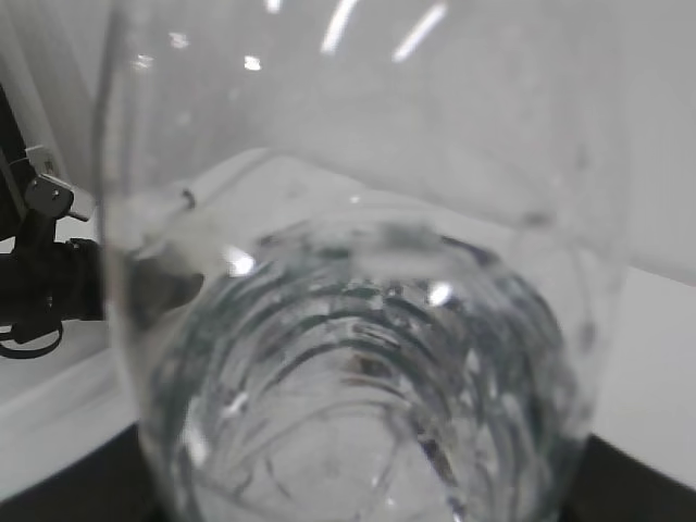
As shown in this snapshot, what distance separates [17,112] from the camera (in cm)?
131.5

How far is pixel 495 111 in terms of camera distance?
0.51 meters

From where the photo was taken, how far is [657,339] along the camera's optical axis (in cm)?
43.7

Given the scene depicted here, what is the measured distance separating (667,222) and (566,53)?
178mm

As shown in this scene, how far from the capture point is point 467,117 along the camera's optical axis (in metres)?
0.51

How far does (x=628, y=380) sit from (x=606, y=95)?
0.806 ft

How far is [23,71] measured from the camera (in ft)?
3.93

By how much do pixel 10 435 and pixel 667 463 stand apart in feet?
1.52

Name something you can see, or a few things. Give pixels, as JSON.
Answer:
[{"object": "bottle", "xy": [359, 327]}]

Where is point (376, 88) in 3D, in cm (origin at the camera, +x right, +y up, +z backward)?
(2.5, 14.3, -50.2)

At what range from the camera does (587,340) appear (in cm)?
44.4

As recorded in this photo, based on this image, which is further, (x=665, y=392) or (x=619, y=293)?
(x=619, y=293)

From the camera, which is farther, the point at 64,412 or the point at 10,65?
the point at 10,65

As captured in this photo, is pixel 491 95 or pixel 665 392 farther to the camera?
pixel 491 95

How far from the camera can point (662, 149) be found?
462 mm

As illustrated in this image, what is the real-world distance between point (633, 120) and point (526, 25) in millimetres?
126

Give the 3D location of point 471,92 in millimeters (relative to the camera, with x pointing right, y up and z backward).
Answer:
(114, 139, -503)

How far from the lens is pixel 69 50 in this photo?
1019 mm
